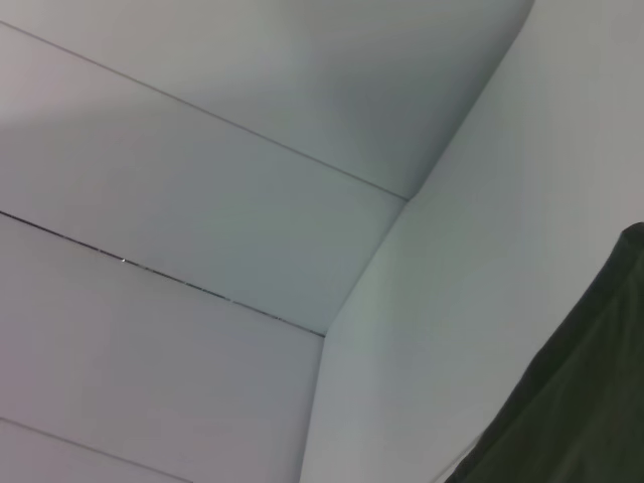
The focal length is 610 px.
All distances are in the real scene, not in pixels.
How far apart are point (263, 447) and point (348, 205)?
0.466m

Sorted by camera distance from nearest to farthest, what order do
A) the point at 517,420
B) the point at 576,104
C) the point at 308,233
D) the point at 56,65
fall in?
the point at 517,420
the point at 576,104
the point at 56,65
the point at 308,233

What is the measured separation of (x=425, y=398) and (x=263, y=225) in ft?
1.817

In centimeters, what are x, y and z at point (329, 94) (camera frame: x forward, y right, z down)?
(98.0, 0.2, -24.1)

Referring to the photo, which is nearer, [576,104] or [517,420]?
[517,420]

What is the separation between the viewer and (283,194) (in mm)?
1105

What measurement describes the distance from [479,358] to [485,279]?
98mm

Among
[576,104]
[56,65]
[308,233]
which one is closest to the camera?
[576,104]

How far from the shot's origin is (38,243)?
1165mm

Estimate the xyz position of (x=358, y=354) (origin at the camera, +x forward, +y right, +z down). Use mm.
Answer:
(1027, 51, 187)

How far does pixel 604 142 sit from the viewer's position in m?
0.544

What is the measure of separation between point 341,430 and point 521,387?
0.506 meters

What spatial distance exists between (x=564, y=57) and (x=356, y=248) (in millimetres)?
561

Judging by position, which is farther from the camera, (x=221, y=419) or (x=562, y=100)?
(x=221, y=419)

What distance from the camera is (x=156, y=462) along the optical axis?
1.015 meters

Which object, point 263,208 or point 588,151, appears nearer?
point 588,151

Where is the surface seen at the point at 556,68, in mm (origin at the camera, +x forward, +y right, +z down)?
(709, 263, -202)

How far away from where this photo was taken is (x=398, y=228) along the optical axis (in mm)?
1092

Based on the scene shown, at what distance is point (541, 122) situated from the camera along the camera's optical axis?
0.692m

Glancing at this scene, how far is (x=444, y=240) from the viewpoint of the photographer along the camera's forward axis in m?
0.846

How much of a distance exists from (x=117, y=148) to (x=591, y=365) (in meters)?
0.880

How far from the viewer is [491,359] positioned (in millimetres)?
583

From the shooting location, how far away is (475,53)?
0.929m
